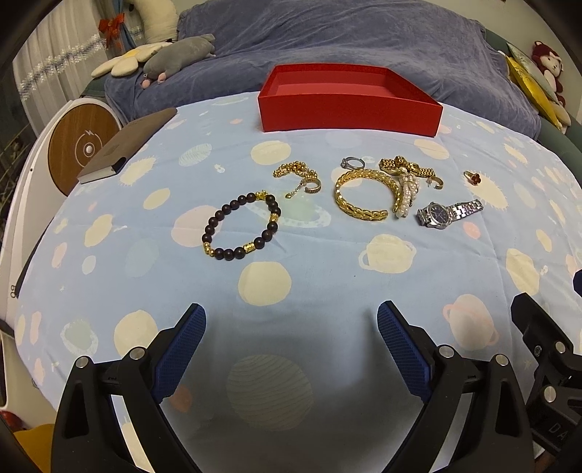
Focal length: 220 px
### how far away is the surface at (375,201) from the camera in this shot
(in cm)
approx. 18.0 cm

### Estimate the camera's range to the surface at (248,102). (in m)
approx. 0.345 m

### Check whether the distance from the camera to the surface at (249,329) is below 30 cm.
yes

